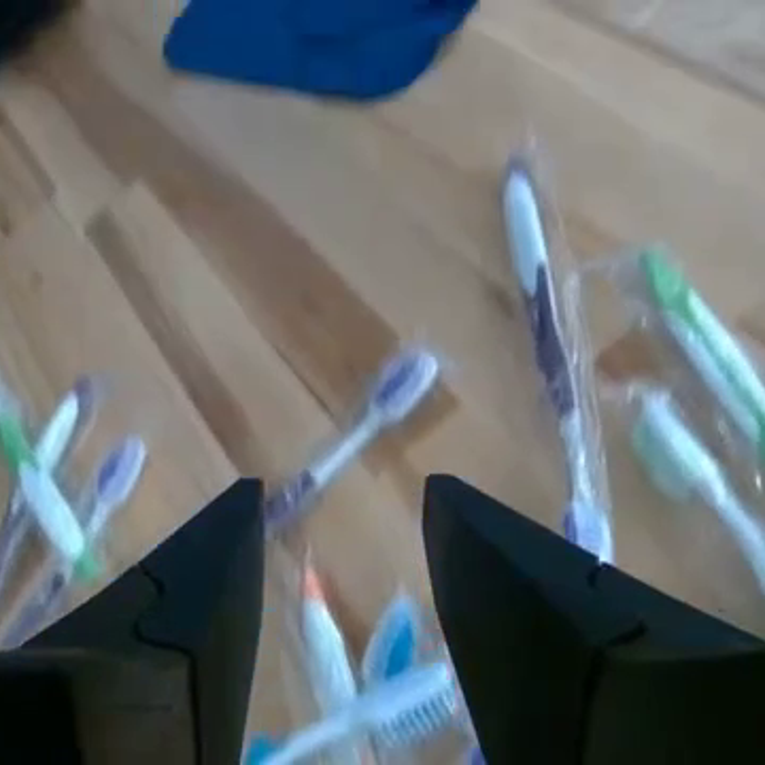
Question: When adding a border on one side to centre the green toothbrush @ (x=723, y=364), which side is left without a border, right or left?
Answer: Left

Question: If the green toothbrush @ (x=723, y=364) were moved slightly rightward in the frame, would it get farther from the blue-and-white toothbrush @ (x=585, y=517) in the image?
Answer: Yes

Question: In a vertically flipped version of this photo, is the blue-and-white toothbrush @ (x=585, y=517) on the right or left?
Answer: Right

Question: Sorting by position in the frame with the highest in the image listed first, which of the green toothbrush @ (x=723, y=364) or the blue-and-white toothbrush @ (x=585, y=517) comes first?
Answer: The green toothbrush

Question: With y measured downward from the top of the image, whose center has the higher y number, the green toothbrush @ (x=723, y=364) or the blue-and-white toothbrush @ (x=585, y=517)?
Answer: The blue-and-white toothbrush

